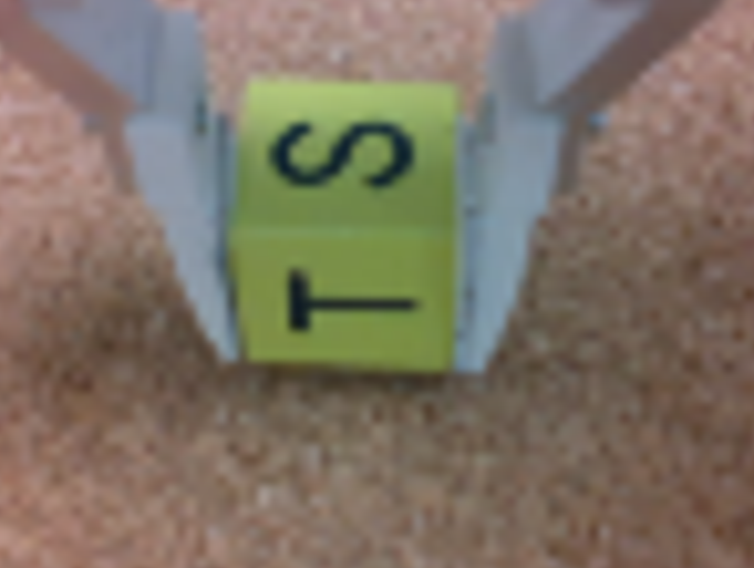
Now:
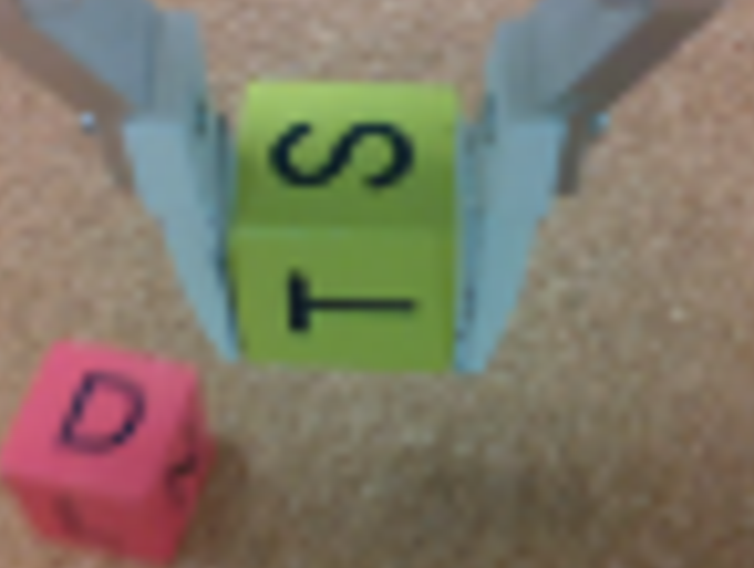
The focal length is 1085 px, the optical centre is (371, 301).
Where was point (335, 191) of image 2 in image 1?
moved
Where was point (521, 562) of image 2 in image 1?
out of view
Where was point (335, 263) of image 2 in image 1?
moved
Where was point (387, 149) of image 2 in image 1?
moved
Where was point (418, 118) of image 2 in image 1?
moved
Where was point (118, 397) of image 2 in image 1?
out of view
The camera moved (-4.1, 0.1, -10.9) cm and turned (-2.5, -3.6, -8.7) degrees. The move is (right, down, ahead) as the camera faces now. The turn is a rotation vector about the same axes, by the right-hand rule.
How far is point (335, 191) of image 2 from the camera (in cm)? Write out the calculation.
Same point in image 1: it moved, so can't triangulate
Depth ≈ 16.2 cm
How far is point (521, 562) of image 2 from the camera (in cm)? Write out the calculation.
Same point in image 1: out of view, so can't triangulate
Depth ≈ 25.5 cm
